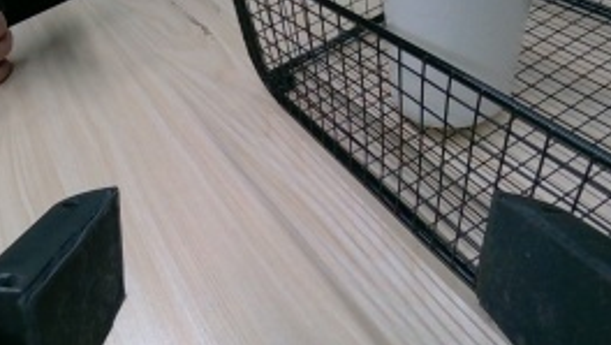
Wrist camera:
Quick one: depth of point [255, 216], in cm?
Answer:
It's 27.9 centimeters away.
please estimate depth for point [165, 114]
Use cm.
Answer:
I'd say 35.6 centimeters.
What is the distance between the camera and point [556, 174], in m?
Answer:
About 0.268 meters from the camera.
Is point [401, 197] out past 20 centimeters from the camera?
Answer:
Yes.
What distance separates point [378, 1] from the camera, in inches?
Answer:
Estimated at 16.3 inches.
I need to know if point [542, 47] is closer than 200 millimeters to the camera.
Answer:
No.
